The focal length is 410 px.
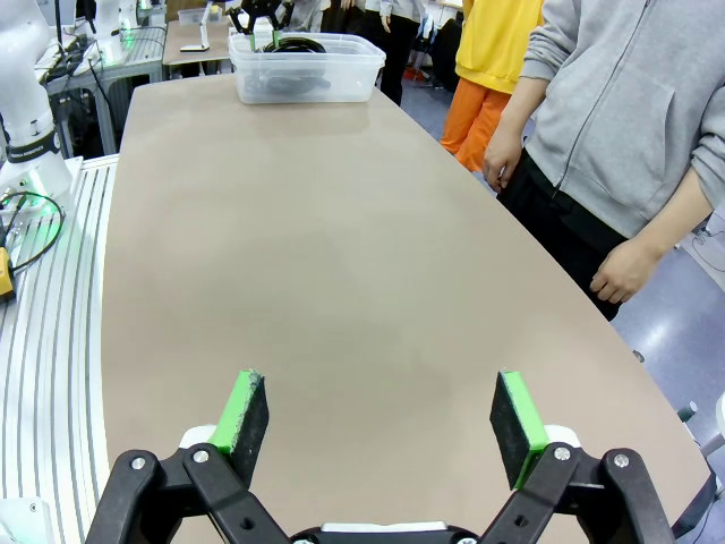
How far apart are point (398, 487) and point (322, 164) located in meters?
0.501

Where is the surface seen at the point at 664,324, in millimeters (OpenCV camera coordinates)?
(1646, 234, 1823)

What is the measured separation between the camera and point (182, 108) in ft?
2.460

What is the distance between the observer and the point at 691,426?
1381mm

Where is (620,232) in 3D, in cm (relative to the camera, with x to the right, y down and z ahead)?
(45.8, -8.8, 63.4)

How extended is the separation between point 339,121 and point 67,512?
0.795m

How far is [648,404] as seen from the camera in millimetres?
397

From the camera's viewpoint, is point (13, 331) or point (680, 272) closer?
point (13, 331)

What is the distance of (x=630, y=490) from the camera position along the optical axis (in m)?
0.072

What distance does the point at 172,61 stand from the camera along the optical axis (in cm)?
144.5

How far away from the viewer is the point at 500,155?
75.5 cm

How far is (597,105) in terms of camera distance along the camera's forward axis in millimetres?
578

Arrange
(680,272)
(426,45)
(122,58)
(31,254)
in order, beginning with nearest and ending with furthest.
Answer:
(31,254), (122,58), (680,272), (426,45)

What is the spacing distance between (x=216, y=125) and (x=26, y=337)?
0.512 m

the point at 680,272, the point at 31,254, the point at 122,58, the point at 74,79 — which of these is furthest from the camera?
the point at 680,272

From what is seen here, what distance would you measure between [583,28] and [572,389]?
0.617 m

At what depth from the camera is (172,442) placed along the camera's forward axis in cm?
30.5

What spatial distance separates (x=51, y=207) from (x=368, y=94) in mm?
739

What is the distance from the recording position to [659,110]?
0.478m

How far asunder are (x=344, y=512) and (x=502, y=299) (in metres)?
0.313

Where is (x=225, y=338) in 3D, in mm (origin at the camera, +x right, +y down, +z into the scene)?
(-138, 56, 390)

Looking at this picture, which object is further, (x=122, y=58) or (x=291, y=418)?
(x=122, y=58)

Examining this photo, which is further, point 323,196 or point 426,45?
point 426,45
